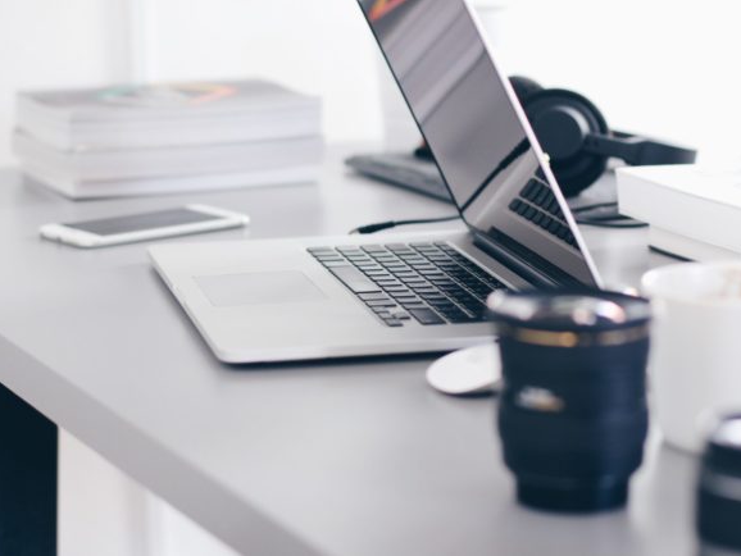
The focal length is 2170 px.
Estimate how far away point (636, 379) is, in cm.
99.1
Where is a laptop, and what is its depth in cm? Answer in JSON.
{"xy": [400, 264], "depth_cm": 141.5}
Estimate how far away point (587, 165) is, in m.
1.66
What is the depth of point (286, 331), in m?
1.24
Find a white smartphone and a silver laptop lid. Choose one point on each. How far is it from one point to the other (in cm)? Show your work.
White smartphone: at (142, 226), depth: about 160.1 cm
Silver laptop lid: at (471, 121), depth: about 135.3 cm
Difference in the image plane: about 23.4 cm
Depth difference = 160.1 - 135.3 = 24.8 cm
Distance = sqrt(difference in the image plane^2 + depth difference^2) = sqrt(23.4^2 + 24.8^2) = 34.1 cm
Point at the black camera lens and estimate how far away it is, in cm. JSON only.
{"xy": [573, 396], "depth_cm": 98.0}
